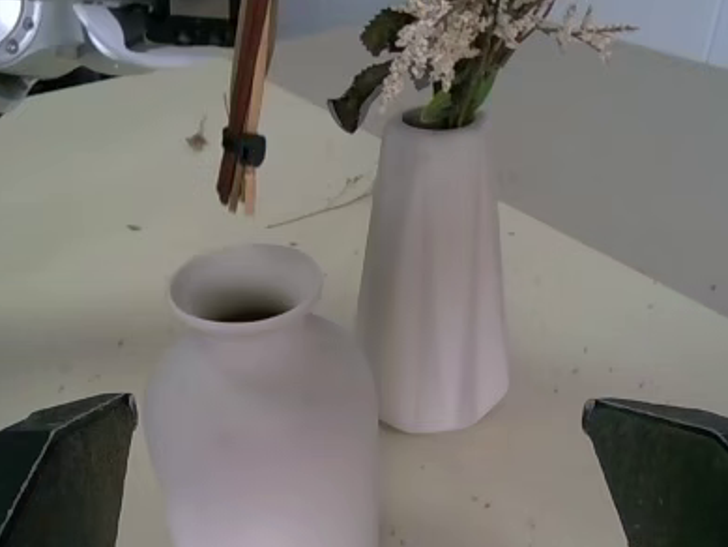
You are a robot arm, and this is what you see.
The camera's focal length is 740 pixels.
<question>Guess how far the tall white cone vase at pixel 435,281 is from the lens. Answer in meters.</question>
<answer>That's 0.321 meters.</answer>
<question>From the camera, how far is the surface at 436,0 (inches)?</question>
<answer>I'd estimate 9.2 inches.</answer>
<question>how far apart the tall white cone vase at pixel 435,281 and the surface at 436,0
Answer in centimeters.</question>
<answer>Close to 12.2 centimeters.</answer>
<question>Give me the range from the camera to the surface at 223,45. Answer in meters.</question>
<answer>0.238 meters from the camera.</answer>
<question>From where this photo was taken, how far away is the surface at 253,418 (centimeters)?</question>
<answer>Somewhere near 20.8 centimeters.</answer>
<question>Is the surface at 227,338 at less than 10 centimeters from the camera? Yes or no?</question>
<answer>No.</answer>
